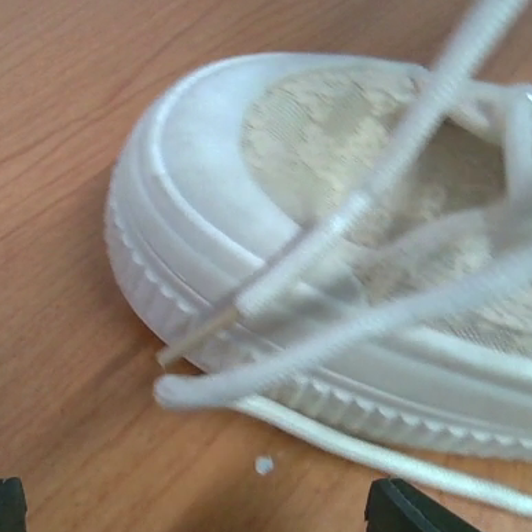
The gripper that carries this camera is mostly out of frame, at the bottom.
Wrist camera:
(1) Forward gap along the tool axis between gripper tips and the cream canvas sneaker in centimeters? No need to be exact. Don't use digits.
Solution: three centimetres
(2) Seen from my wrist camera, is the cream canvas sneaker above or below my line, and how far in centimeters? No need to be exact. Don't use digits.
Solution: four centimetres up
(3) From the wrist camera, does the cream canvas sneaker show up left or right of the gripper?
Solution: right
